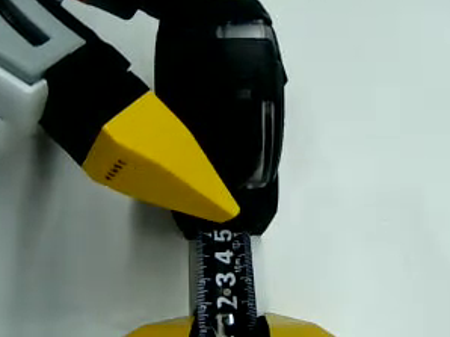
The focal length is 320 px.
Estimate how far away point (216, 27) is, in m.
0.096
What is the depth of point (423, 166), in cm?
15.9
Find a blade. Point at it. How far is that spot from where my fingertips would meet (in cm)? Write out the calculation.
Where the fingertips would meet: pixel (228, 313), depth ~ 12.5 cm
Blade: pixel (224, 271), depth ~ 12.2 cm
Ahead = object depth - fingertip depth = 12.2 - 12.5 = -0.3 cm
Right of the fingertips ~ -0.2 cm
Down from the fingertips ~ -2.1 cm
Straight-line distance = sqrt(ahead**2 + right**2 + down**2) = sqrt((-0.3)**2 + (-0.2)**2 + (-2.1)**2) = 2.1 cm
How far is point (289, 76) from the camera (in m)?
0.203
